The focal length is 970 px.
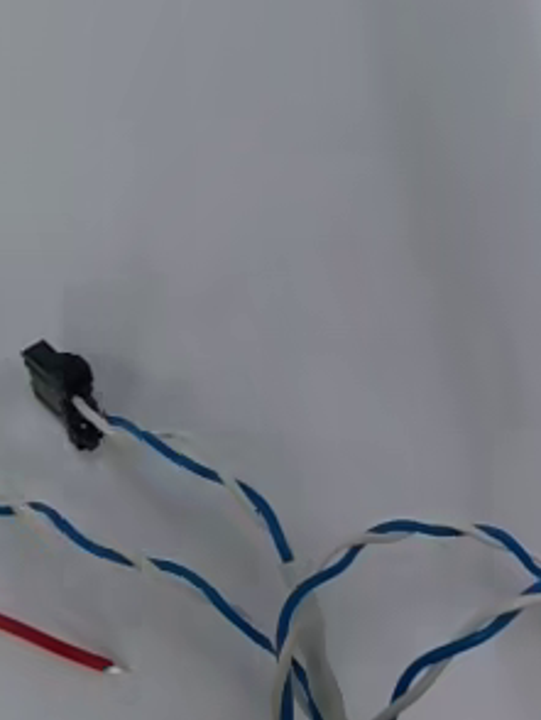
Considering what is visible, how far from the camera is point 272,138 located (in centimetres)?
12.0

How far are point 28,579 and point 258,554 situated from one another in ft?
0.10

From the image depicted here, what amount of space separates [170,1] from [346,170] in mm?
29

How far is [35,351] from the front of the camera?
123 mm

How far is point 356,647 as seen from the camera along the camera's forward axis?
5.00 inches

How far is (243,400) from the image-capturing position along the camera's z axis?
4.88 inches

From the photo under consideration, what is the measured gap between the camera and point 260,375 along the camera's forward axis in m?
0.12

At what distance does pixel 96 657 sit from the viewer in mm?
130

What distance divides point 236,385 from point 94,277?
2.2cm

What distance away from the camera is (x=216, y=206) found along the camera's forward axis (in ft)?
0.40

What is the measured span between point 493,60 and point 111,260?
0.172ft

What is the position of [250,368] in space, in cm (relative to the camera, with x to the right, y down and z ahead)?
(-0.2, 0.1, 12.3)

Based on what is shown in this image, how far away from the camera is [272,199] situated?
121 mm

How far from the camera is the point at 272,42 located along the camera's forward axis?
0.12 metres

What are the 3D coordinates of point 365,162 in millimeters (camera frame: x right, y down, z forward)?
(12, -24, 119)

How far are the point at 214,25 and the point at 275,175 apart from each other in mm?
19

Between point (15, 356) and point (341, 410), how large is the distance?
0.04 m

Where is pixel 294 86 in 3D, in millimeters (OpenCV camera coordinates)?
(3, -33, 119)
